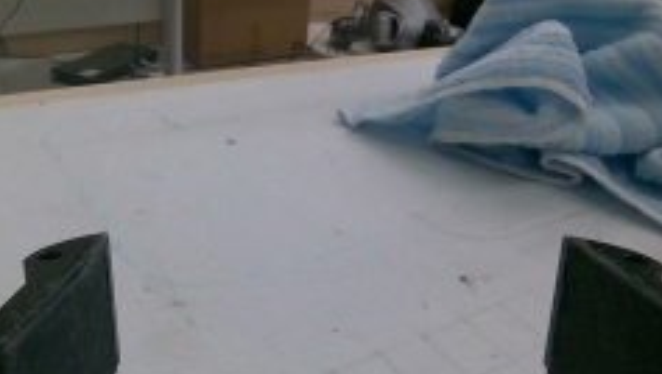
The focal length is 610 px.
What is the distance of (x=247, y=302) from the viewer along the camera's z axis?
217 mm

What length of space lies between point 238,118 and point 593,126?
0.195m

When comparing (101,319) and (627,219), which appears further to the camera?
(627,219)

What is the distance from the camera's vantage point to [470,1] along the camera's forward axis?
2937 millimetres

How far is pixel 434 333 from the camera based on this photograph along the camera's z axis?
0.710ft

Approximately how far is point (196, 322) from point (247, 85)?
0.821 feet

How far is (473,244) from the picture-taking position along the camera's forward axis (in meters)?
0.274

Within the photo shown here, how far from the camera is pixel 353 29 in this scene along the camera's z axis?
261.0 cm

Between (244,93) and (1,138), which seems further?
(244,93)

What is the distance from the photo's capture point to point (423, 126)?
14.77 inches

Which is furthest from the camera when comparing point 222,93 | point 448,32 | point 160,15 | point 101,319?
point 448,32

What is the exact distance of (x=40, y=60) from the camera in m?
2.230

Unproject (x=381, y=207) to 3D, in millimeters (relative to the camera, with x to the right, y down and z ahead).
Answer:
(23, 10, 293)

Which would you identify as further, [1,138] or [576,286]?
[1,138]

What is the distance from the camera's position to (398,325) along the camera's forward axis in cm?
21.8

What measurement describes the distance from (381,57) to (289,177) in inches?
9.59

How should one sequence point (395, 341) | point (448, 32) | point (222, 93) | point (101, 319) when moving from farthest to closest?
point (448, 32)
point (222, 93)
point (395, 341)
point (101, 319)

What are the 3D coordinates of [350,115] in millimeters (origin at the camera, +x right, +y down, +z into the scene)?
(11, -44, 388)

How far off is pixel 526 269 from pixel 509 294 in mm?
23

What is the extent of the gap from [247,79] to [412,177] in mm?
164

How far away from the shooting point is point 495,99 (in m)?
0.332

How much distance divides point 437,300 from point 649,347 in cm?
15.6

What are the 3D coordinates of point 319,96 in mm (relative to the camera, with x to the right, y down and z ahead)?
(-9, -61, 423)
